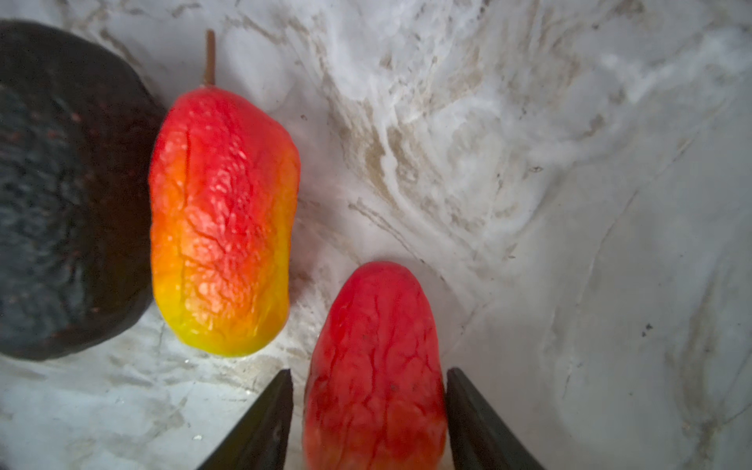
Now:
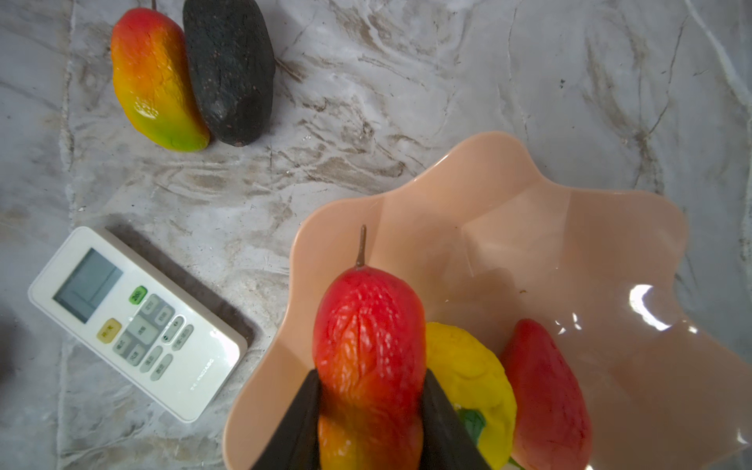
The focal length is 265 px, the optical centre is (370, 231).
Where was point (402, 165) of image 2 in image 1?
hidden
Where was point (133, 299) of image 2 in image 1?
out of view
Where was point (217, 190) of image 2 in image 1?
[62, 363]
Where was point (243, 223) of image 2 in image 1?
[100, 420]
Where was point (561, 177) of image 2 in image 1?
[583, 454]
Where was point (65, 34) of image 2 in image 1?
out of view
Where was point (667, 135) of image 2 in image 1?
[743, 432]
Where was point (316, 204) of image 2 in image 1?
[225, 417]
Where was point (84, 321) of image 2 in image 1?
out of view
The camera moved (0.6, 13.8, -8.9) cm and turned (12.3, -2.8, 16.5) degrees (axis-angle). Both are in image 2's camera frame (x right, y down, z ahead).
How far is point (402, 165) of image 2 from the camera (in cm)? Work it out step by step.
Match in image 1: hidden, so can't triangulate
Estimated depth ≈ 19.6 cm
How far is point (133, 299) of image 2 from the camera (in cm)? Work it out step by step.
Match in image 1: out of view, so can't triangulate
Estimated depth ≈ 16.4 cm
